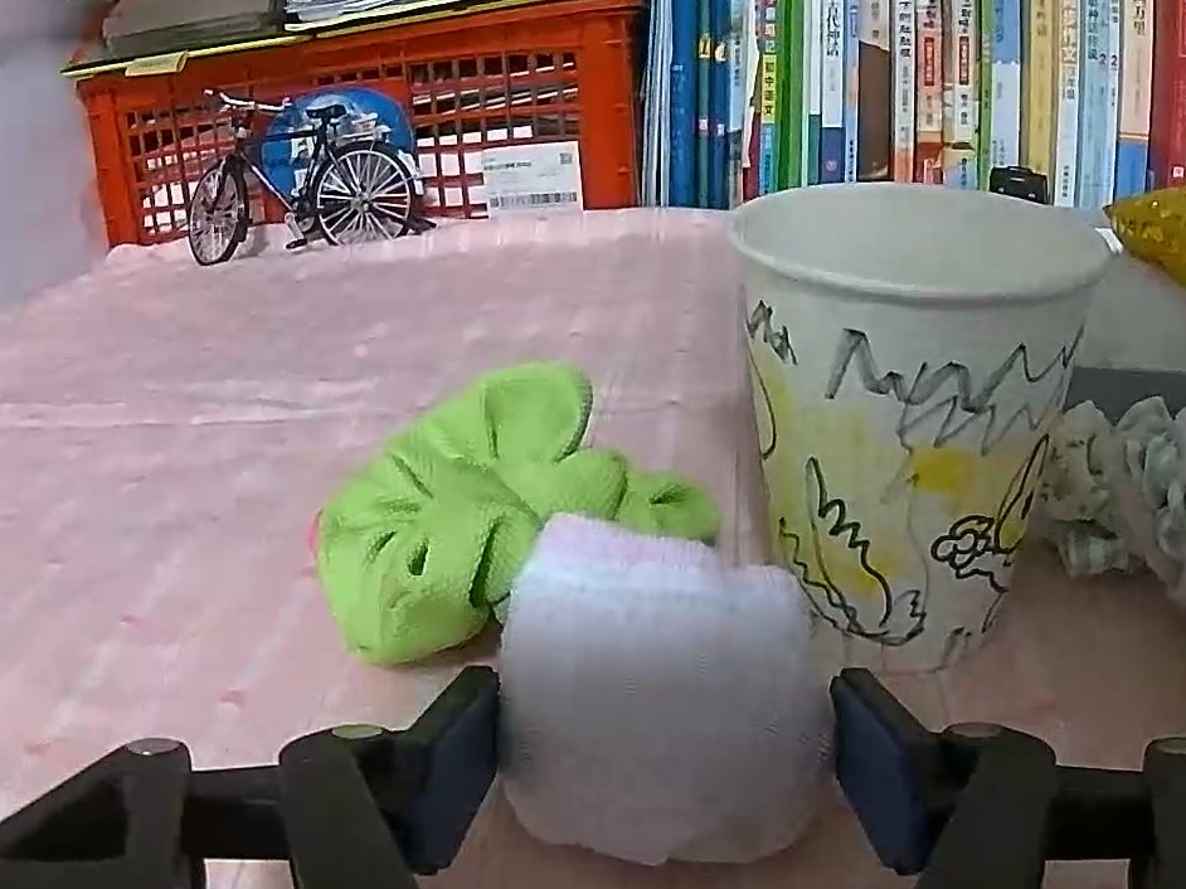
Edge to edge, how wide is the white soft block at (667, 715)?
4.9cm
closer one? the white soft block at (667, 715) / the scribbled cup at (913, 324)
the white soft block
